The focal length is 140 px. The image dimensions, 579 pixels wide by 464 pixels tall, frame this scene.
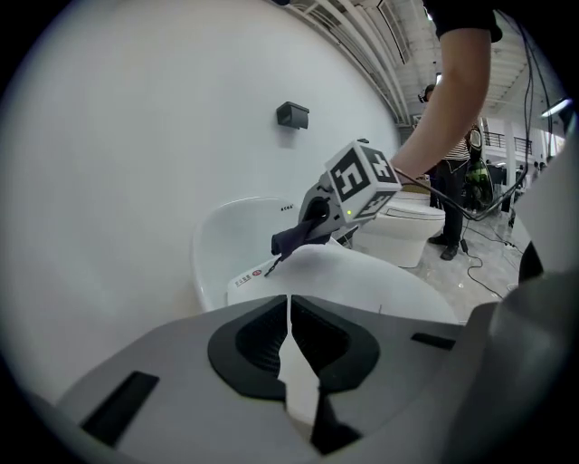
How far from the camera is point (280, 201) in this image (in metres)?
0.44

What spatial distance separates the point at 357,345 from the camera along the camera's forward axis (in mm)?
45

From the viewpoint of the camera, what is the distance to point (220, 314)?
0.07 meters

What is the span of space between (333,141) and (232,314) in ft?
3.96

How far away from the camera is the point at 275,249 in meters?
0.27

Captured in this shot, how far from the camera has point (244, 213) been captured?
1.189ft

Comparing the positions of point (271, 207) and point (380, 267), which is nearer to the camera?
point (380, 267)

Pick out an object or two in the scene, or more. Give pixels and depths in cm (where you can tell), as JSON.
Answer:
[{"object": "cloth", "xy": [292, 238], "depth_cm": 26.0}, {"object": "lid", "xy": [362, 281]}]

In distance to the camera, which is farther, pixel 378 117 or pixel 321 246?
pixel 378 117

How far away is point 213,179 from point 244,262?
1.325 feet

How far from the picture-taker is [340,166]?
16.0 cm

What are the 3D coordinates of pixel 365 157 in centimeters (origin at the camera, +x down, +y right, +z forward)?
(-8.2, 8.4, 13.0)

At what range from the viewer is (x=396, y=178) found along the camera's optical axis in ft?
0.46

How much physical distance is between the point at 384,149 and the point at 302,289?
2611 millimetres

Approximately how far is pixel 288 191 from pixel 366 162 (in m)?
0.66

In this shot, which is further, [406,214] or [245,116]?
[406,214]

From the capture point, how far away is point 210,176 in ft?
1.64

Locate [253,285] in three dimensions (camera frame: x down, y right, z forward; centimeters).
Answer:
(10.9, -7.3, 25.9)
